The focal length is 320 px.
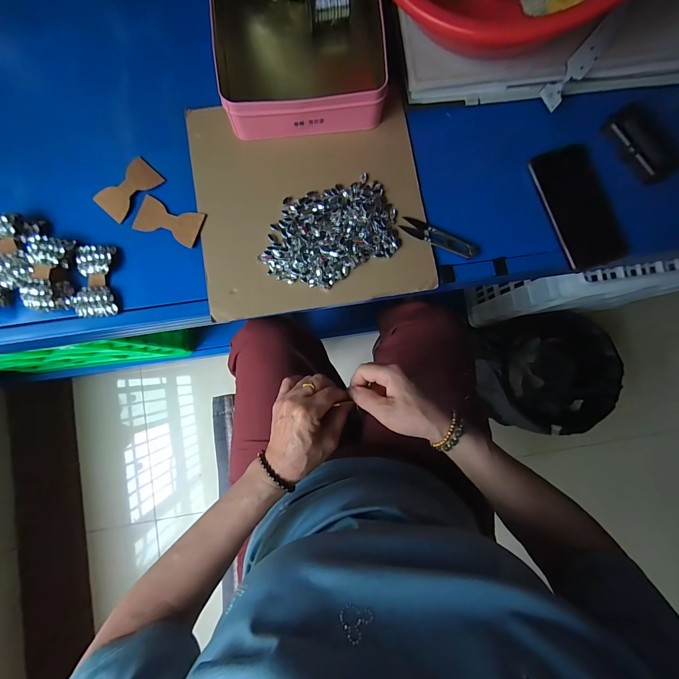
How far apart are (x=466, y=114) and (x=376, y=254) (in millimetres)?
244

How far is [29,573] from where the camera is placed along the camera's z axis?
97.6 cm

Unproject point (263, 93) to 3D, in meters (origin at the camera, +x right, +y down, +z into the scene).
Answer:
(-0.127, -0.406, 0.525)

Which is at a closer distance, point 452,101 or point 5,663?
point 452,101

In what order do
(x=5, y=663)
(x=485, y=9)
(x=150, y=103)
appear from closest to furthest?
(x=485, y=9)
(x=150, y=103)
(x=5, y=663)

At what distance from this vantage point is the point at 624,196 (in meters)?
0.424

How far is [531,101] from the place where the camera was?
41.9 cm

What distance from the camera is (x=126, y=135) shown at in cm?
42.0

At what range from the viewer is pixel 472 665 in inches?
6.79

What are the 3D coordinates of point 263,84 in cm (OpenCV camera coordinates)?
(-12.4, -41.4, 51.5)

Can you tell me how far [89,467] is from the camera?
1036 mm

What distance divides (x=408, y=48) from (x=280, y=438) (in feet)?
1.640

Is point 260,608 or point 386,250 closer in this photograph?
point 260,608

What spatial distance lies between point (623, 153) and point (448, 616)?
570 millimetres

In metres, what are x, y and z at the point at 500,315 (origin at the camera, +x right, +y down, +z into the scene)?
(0.420, -0.063, 0.828)

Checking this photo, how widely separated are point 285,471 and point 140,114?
0.494 metres

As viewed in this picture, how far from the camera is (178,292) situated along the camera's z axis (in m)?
0.398

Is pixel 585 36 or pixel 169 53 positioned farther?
pixel 169 53

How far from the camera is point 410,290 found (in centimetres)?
40.4

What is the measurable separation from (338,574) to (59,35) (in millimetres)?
732

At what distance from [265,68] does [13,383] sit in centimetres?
104.3

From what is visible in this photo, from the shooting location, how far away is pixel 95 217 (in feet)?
1.321

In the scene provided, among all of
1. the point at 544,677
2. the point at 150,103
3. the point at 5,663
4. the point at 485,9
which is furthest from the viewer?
the point at 5,663
